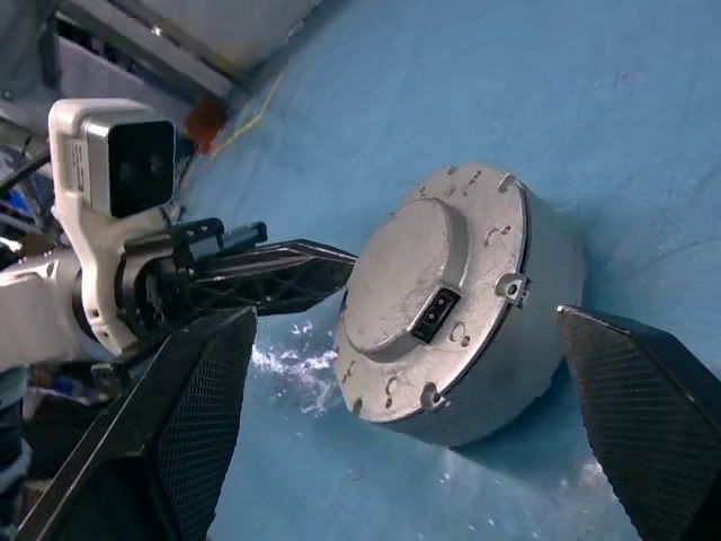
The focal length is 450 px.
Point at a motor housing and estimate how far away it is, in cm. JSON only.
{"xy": [530, 337], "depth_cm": 11.9}
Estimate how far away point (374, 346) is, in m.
0.138
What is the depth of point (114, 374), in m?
0.171
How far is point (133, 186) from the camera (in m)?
0.197
